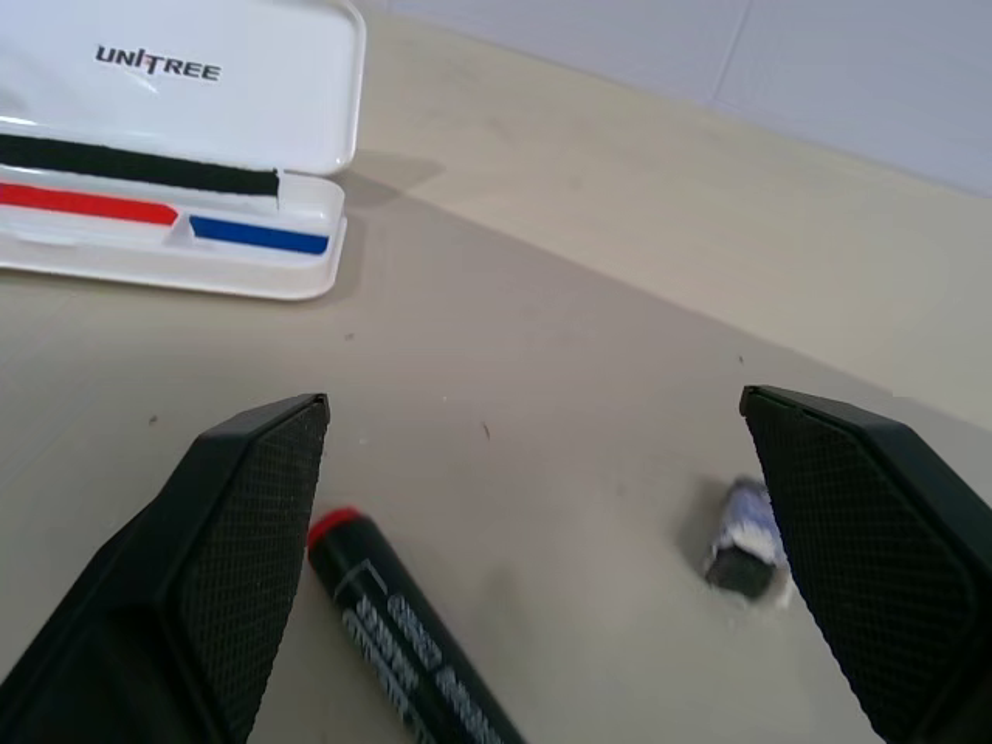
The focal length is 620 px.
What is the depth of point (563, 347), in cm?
25.5
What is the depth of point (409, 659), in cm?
13.5
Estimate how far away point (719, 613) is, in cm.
16.8
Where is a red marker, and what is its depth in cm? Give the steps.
Location: (406, 642)
Opposite edges: (371, 666), (440, 618)
Apparent span = √((440 − 371)² + (666 − 618)²) = 84 px
Actual span ≈ 1.8 cm
Depth = focal length × actual span / apparent span = 620 × 1.8 / 84 = 13.3 cm
